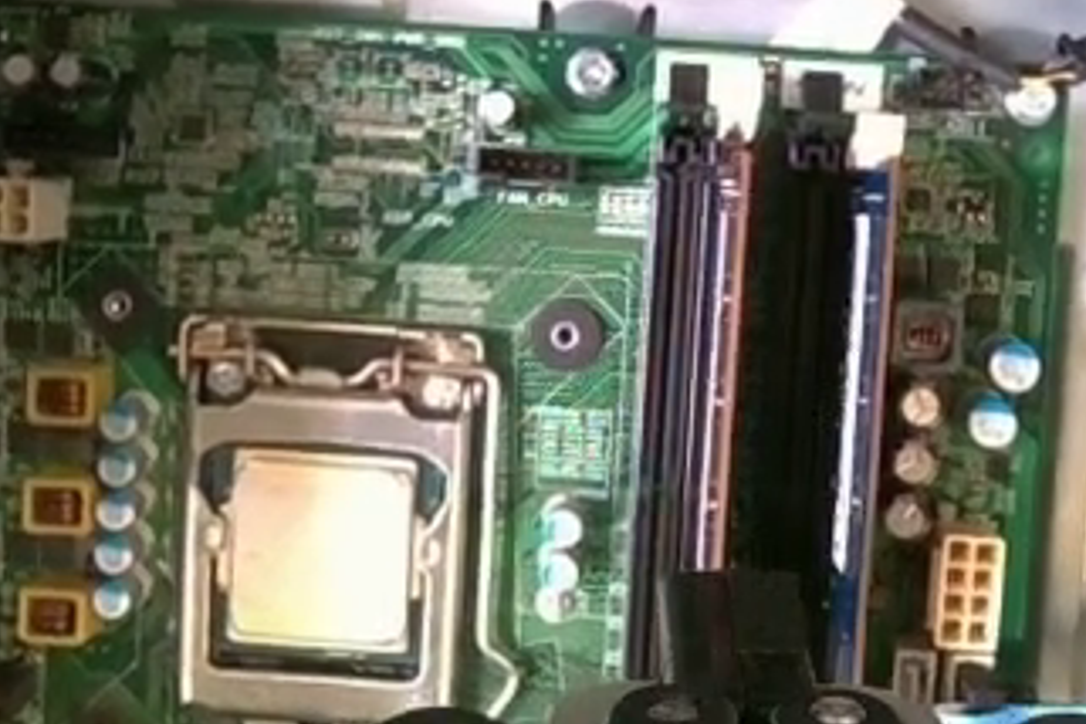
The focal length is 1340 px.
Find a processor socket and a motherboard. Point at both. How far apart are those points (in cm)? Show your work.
Processor socket: at (340, 499), depth ≈ 21.8 cm
Motherboard: at (123, 404), depth ≈ 21.7 cm
Offset across the image ≈ 3.8 cm
Depth offset = 21.8 - 21.7 = 0.1 cm
Straight-line distance = √(offset across the image² + depth offset²) = √(3.8² + 0.1²) = 3.8 cm
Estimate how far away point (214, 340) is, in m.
0.217
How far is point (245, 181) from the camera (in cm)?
22.1
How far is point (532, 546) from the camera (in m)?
0.224
